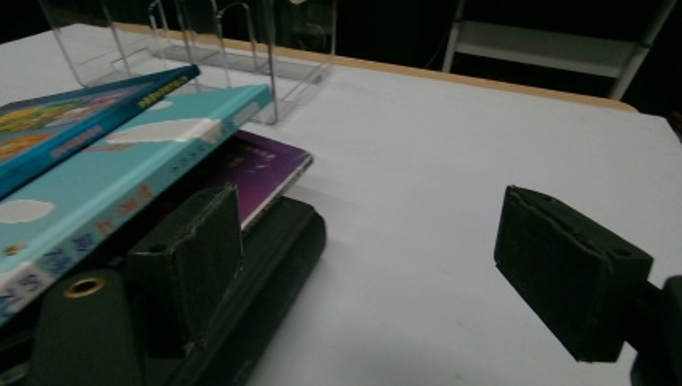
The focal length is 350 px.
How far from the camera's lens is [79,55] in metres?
0.359

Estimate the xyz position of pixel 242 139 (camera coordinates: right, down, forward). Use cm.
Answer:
(-6.0, -3.3, 21.3)

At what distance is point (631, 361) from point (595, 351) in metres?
0.136

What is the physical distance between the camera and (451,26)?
65.46 inches

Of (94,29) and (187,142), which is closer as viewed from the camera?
(187,142)

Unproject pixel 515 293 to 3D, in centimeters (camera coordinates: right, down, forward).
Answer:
(9.5, 5.5, 18.8)

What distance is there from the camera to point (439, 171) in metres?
0.269

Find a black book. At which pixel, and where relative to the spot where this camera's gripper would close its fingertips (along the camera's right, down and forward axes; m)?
(274,266), offset (-0.038, 0.026, 0.042)

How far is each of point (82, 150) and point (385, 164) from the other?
0.630 feet

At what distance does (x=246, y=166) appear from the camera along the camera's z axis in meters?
0.193

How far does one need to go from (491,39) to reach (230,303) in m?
1.859

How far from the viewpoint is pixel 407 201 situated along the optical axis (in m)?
0.242

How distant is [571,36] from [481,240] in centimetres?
177.7

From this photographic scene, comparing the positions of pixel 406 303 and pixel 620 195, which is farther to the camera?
pixel 620 195

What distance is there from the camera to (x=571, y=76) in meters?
1.778

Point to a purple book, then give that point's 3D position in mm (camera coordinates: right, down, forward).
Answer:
(262,164), at (-43, -15, 194)

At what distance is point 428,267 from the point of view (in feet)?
0.656

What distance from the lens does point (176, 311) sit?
6.5 centimetres

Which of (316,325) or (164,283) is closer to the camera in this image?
(164,283)
